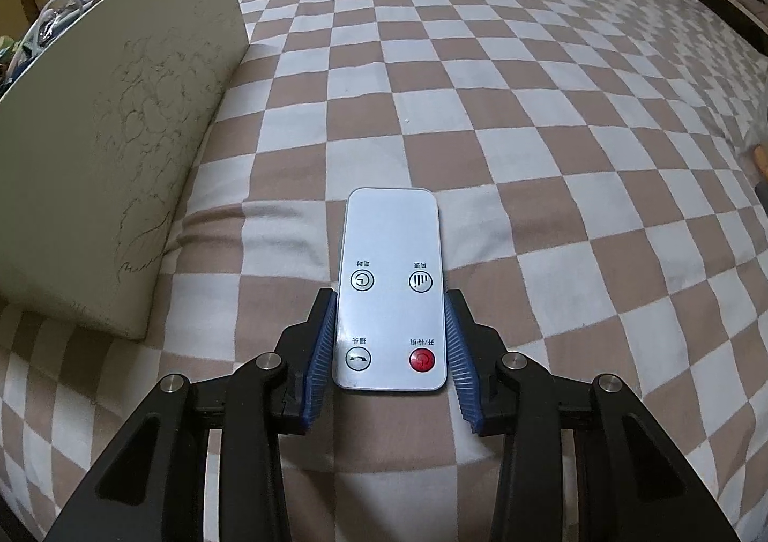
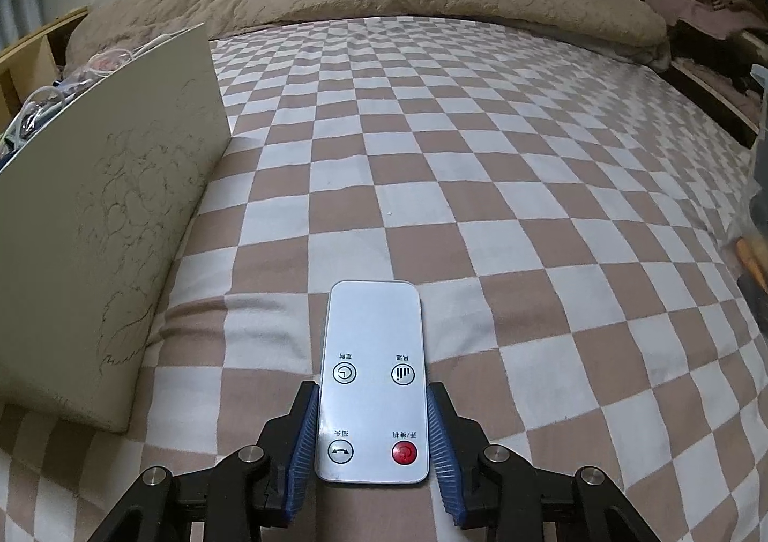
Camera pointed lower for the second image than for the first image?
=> no
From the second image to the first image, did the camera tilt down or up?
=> down
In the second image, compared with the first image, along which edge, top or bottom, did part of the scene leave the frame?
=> bottom
